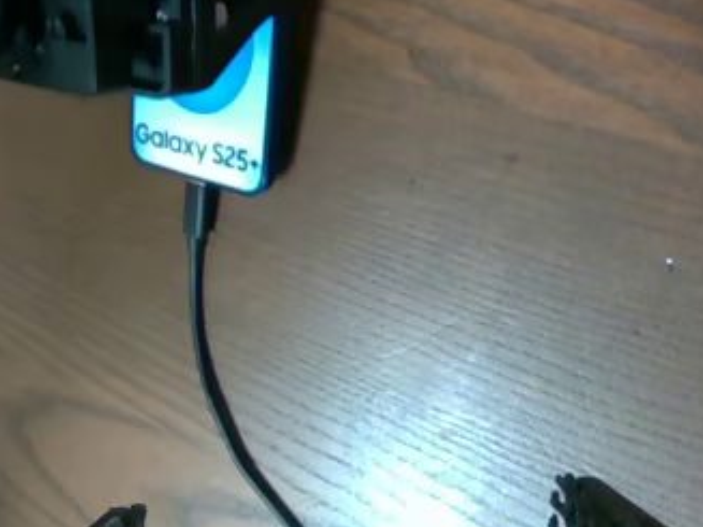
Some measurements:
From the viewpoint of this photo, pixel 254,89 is 259 millimetres away.
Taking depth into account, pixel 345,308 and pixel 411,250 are 37 millimetres apart.
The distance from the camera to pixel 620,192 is 235 millimetres.
